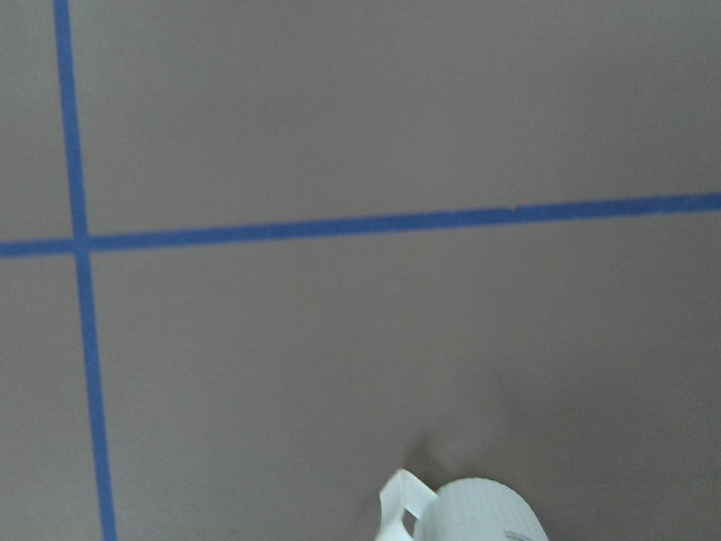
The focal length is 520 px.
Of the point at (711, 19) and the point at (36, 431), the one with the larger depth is the point at (36, 431).
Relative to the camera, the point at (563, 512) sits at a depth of 31 cm.
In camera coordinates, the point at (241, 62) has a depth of 31 cm.
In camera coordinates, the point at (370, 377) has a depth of 31 cm.
